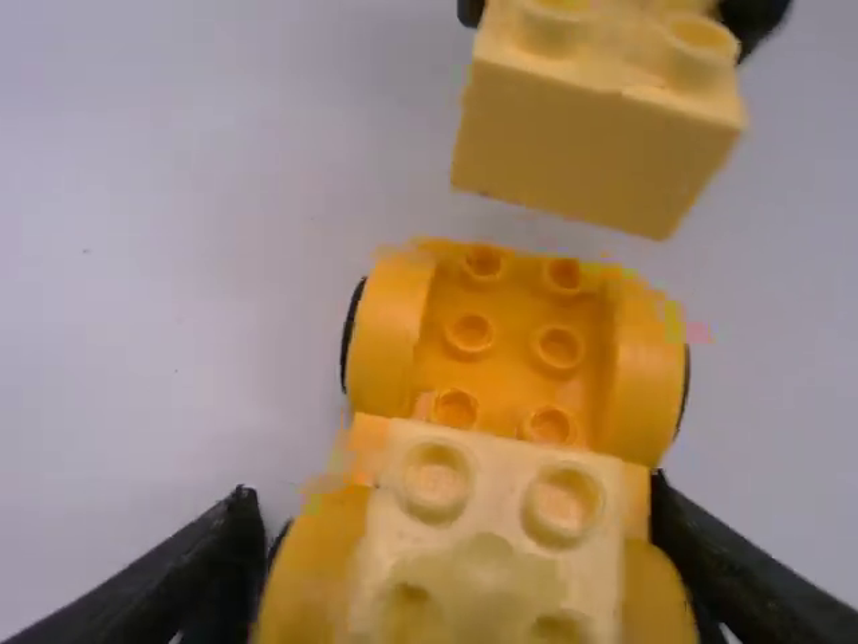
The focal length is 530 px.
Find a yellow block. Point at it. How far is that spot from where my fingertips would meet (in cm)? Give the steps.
Where the fingertips would meet: at (443, 517), depth ≈ 9.5 cm
Yellow block: at (603, 113), depth ≈ 6.3 cm
Forward = object depth − fingertip depth = 6.3 − 9.5 = -3.2 cm
Right of the fingertips ≈ 1.9 cm
Down from the fingertips ≈ -6.0 cm
Distance = √(forward² + right² + down²) = √((-3.2)² + 1.9² + (-6.0)²) = 7.1 cm
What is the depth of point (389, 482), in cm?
6.9
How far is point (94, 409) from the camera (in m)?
0.11
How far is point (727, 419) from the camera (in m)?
0.11
